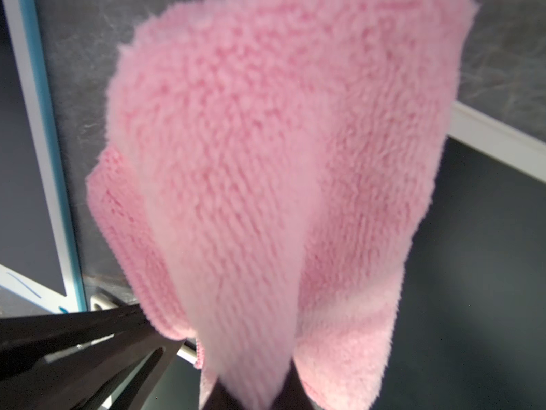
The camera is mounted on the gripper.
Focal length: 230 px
(1) What depth does the camera see the spot at [63, 204] at in centimetres? Use a full sentence.
Solution: The range from the camera to the spot at [63, 204] is 12.3 cm.
(2) the spot at [73, 228] vs the spot at [30, 107], which is further away
Use a full sentence.
Solution: Checking the spot at [73, 228] against the spot at [30, 107], the farther from the camera turns out to be the spot at [73, 228].
(3) How far off is the spot at [103, 88] from whoever took this picture in centimetres? Use a full sentence.
Solution: From the lens, the spot at [103, 88] is about 9.5 cm away.
(4) Give the 3D distance separating the spot at [83, 59] and the spot at [73, 228]. Report lengths in centimetres. Use a full sentence.
Solution: distance from the spot at [83, 59] to the spot at [73, 228] is roughly 9.3 cm
(5) Give an estimate of the distance between the spot at [30, 107] and the spot at [63, 204]. Report lengths in centimetres. Use a full sentence.
Solution: The 3D distance between the spot at [30, 107] and the spot at [63, 204] comes to 5.0 cm.
(6) So how far away from us is the spot at [454, 106] in this picture in centimetres? Use a full sentence.
Solution: The range from the camera to the spot at [454, 106] is 7.8 cm.
